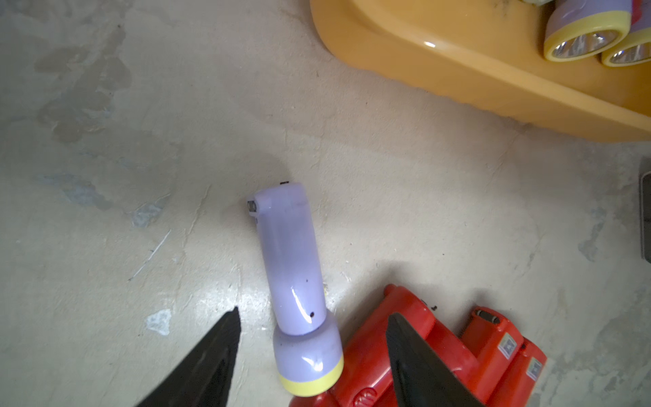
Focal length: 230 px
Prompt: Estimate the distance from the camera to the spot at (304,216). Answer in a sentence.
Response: I'd estimate 14.0 centimeters.

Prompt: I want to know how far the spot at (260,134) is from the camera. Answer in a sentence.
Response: I'd say 16.2 centimeters.

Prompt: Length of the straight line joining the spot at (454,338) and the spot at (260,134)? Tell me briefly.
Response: Straight line: 19.4 centimeters.

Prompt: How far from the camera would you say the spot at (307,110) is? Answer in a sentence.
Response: The camera is 16.8 centimeters from the spot at (307,110).

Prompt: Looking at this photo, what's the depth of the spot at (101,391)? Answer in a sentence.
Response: The spot at (101,391) sits about 14.8 centimeters away.

